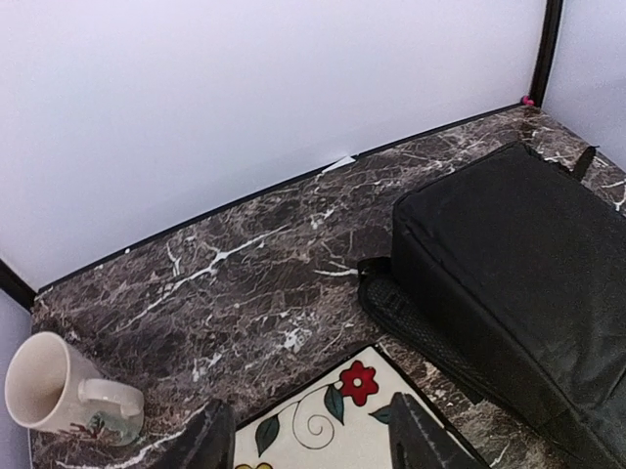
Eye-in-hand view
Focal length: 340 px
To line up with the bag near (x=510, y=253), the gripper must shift right.
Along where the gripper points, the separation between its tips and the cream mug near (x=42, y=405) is 7.7 centimeters.
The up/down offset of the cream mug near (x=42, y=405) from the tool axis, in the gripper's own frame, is 15.6 centimeters down.
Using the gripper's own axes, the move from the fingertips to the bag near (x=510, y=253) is 19.1 centimeters right, 4.1 centimeters down and 18.5 centimeters forward.
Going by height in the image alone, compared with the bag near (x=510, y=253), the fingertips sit lower.
